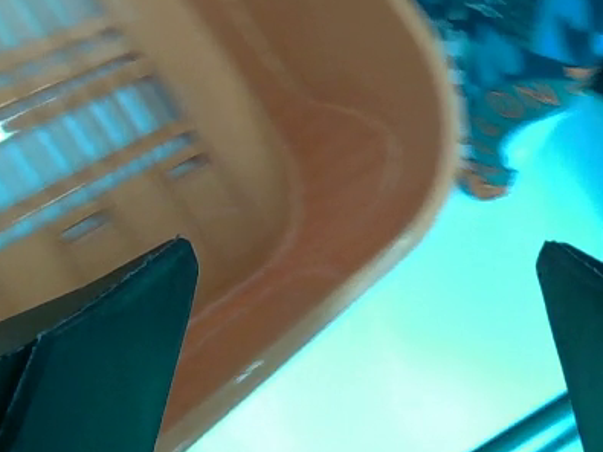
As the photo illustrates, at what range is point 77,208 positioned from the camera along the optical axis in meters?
0.337

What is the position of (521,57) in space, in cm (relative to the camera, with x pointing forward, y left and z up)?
(30.0, -11.7, 9.0)

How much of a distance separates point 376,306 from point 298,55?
17.5 centimetres

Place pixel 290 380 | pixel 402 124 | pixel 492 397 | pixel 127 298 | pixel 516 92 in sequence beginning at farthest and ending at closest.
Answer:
1. pixel 492 397
2. pixel 290 380
3. pixel 516 92
4. pixel 402 124
5. pixel 127 298

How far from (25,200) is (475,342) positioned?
0.991 ft

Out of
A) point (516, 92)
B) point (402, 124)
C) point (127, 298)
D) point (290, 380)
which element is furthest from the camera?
point (290, 380)

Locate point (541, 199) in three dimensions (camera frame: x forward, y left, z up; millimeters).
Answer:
(477, -200, 22)

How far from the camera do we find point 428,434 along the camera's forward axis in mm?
396

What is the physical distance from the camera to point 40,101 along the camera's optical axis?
0.341 m

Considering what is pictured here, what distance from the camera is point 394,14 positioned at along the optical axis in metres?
0.257

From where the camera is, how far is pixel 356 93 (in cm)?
30.3

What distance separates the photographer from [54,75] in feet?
1.136

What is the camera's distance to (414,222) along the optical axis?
23.2cm

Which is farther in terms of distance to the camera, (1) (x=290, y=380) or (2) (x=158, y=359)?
(1) (x=290, y=380)

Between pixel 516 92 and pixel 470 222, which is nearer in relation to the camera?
pixel 516 92

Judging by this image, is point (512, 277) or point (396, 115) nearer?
point (396, 115)

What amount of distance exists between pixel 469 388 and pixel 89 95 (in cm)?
31.0

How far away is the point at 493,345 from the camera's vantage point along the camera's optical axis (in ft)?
1.411

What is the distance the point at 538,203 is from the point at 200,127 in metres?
0.281

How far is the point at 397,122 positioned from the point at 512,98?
0.091 meters

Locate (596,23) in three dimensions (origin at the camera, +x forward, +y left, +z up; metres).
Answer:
(0.253, -0.136, 0.093)

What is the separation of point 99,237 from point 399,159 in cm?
16.9

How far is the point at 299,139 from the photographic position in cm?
37.0
